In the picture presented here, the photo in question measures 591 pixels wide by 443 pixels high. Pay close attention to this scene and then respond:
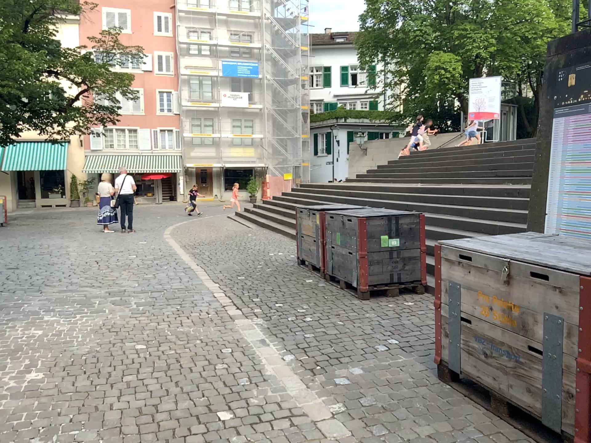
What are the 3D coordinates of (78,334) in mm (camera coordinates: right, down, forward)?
(-1984, 1056, 4605)

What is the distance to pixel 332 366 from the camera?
3.78 metres

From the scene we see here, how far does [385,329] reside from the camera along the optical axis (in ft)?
15.0

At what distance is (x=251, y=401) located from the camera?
3229 millimetres

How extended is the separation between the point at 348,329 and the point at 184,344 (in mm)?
1512

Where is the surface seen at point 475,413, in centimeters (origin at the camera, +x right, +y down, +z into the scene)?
(112, 116, 298)

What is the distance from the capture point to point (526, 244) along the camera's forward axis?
117 inches

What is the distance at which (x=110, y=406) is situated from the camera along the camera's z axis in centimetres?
313

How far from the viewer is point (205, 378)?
3.61m

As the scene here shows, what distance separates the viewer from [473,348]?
2980 mm

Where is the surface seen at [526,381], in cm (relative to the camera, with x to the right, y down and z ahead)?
(124, 84, 259)

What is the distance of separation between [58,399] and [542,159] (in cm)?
385

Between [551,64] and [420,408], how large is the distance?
262 centimetres

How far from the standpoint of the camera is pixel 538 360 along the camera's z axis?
8.27 feet

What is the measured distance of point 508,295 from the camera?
8.80 feet
